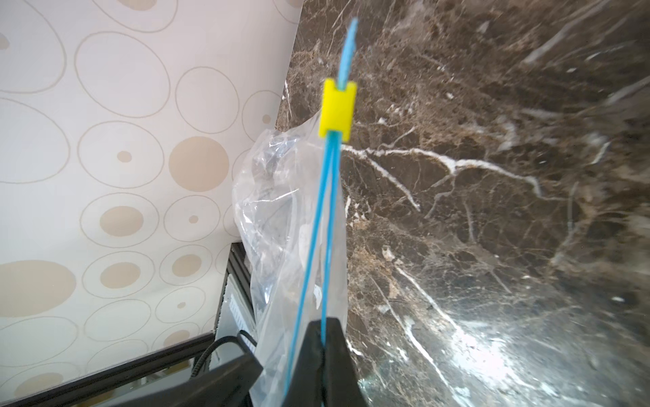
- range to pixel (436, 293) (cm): 21
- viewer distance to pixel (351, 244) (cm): 28
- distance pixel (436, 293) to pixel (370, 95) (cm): 21
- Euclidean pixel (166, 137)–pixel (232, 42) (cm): 19
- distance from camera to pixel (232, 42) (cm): 39
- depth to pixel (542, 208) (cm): 16
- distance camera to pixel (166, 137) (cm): 39
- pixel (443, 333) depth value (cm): 20
